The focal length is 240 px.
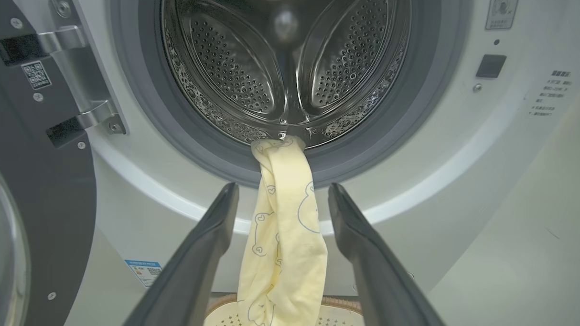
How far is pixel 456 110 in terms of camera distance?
256 millimetres

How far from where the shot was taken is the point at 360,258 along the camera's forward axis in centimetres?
7.5

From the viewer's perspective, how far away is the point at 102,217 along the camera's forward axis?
0.320m

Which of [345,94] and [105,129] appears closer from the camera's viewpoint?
[105,129]

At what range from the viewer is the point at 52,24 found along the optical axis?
0.190 meters

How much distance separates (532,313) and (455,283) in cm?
14.7

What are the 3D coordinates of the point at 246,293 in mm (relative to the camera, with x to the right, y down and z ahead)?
(-61, 186, 336)

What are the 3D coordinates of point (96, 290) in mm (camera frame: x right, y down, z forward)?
(-406, 270, 476)

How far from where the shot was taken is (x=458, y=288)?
1.645 feet

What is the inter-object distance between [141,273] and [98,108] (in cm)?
32.1

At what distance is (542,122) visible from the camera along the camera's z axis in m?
0.244

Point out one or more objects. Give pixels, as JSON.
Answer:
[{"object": "steel drum", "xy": [284, 61]}]

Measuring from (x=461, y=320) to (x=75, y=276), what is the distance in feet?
2.048

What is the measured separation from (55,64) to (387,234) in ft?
1.392

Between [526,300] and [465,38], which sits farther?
[526,300]

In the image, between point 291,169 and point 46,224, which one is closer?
point 46,224

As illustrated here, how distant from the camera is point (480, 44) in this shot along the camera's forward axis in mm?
216

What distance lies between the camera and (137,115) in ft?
0.809
